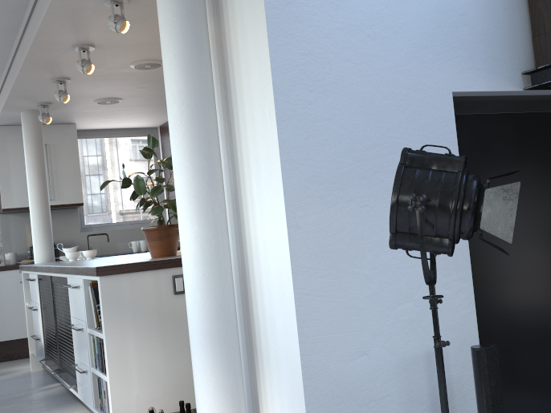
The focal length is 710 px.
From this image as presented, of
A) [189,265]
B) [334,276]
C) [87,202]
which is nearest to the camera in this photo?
[334,276]

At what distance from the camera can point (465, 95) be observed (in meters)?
3.68

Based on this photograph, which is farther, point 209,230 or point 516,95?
point 516,95

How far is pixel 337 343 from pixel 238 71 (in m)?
1.35

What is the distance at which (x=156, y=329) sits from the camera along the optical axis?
447 cm

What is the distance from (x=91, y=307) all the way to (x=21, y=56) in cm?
268

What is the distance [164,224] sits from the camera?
5.07 metres

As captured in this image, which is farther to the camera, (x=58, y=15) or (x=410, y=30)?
(x=58, y=15)

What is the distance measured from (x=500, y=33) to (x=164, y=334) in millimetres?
2640

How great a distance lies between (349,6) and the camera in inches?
130

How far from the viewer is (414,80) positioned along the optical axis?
135 inches

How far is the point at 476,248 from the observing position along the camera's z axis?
144 inches

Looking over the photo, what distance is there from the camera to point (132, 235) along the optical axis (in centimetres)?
1010

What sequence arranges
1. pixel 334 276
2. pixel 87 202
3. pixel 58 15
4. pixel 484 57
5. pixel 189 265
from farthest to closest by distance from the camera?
pixel 87 202, pixel 58 15, pixel 484 57, pixel 189 265, pixel 334 276

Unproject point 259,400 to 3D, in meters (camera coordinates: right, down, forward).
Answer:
(-0.08, 0.95, 3.46)

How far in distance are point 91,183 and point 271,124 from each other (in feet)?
24.3

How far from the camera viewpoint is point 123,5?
16.2 feet

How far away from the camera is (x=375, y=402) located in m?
3.20

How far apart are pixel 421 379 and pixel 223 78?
5.70 feet

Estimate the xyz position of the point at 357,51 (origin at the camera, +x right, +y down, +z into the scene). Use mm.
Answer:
(373, -711, 3289)

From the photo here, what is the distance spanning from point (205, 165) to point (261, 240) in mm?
446

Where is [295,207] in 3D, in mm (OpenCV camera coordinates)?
(85, 4, 3089)

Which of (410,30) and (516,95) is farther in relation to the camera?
(516,95)
